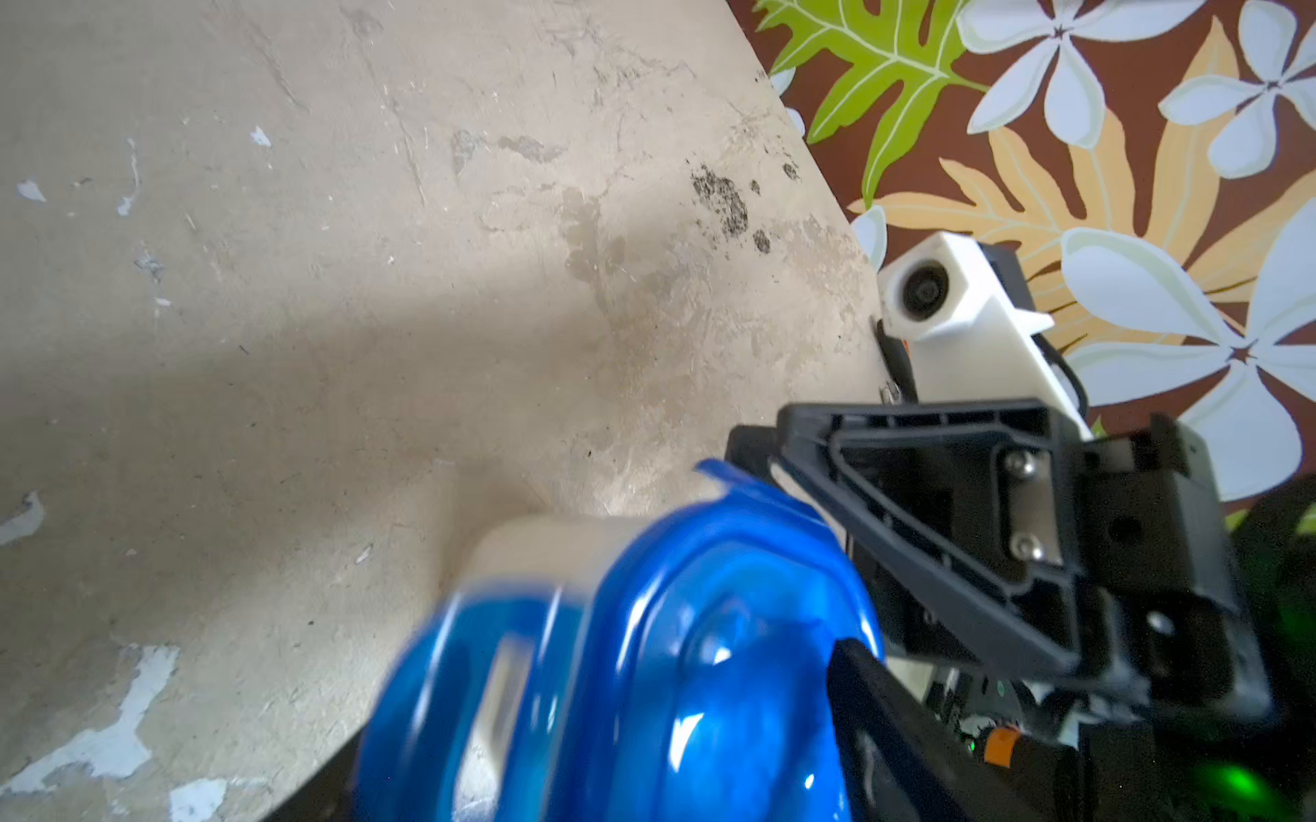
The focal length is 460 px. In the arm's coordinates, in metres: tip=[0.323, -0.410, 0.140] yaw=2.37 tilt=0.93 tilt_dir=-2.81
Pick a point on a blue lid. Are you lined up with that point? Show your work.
Blue lid: pixel (676, 640)
Where the gripper would land if lowered straight down: (655, 667)
Offset right in the image ≈ -0.007 m, after correcting for the viewing angle (in raw pixels, the point is right of the landing spot)
Offset up in the image ≈ 0.007 m
Image right, in the arm's axes = (cos(yaw), sin(yaw)) = (cos(2.37), sin(2.37)) = (-0.717, 0.697)
Image up, in the arm's axes = (-sin(yaw), cos(yaw)) = (-0.697, -0.717)
Move = offset right × image right + offset up × image up = -0.007 × (-0.717, 0.697) + 0.007 × (-0.697, -0.717) = (0.000, -0.010) m
Target = tip + move = (0.323, -0.410) + (0.000, -0.010) = (0.323, -0.420) m
Length of the move = √(0.000² + (-0.010)²) = 0.010 m
Lined up (within 0.02 m)? 0.010 < 0.02, so yes
